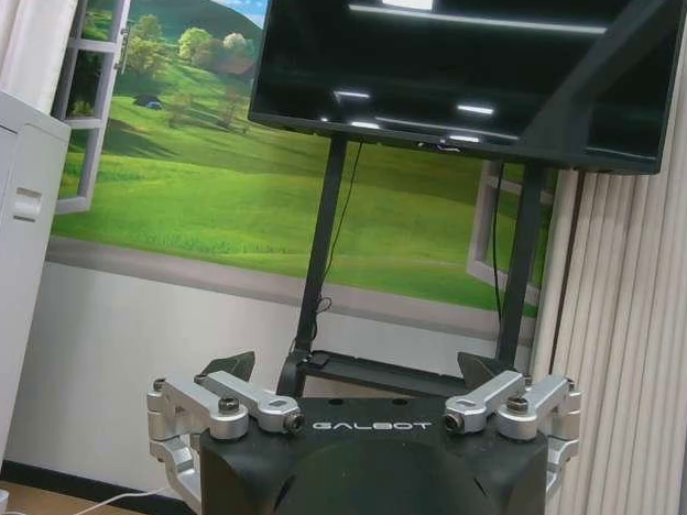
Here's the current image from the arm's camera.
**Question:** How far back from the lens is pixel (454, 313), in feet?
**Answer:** roughly 4.1ft

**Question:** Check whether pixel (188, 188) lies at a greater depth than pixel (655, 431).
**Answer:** yep

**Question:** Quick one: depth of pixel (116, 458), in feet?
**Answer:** roughly 4.2ft

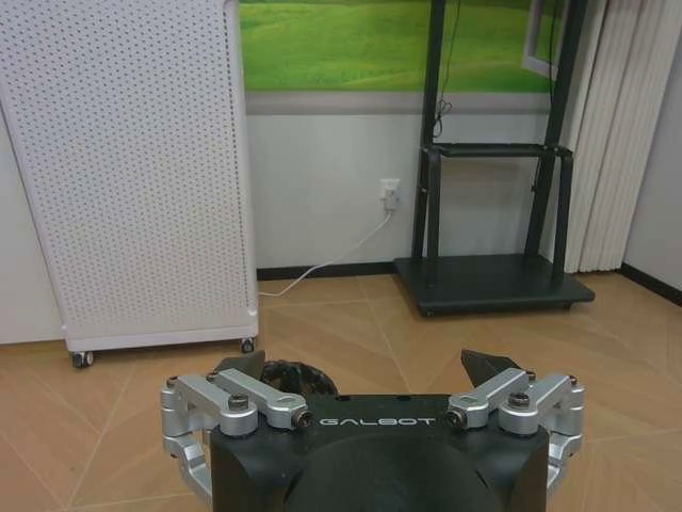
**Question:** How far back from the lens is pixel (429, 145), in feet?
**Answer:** roughly 5.2ft

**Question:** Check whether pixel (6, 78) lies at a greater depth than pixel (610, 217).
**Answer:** nope

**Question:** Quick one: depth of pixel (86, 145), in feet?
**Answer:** roughly 3.4ft

